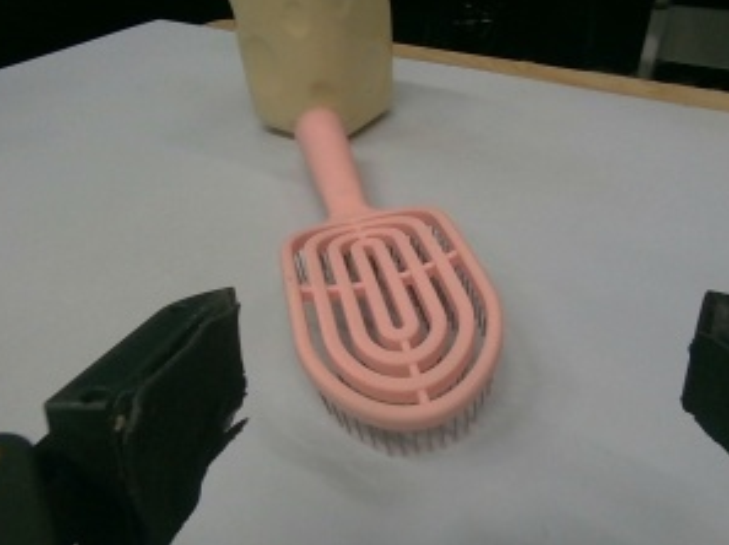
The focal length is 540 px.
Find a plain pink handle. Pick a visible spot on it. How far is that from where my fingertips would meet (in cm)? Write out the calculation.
Where the fingertips would meet: pixel (451, 320), depth: about 11.2 cm
Plain pink handle: pixel (320, 136), depth: about 30.2 cm
Ahead = object depth - fingertip depth = 30.2 - 11.2 = 19.0 cm
Right of the fingertips: about -5.9 cm
Down from the fingertips: about -9.3 cm
Total distance = sqrt(ahead^2 + right^2 + down^2) = sqrt(19.0^2 + (-5.9)^2 + (-9.3)^2) = 22.0 cm
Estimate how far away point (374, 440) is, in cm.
18.8
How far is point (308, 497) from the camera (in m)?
0.173
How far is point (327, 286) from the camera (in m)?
0.203
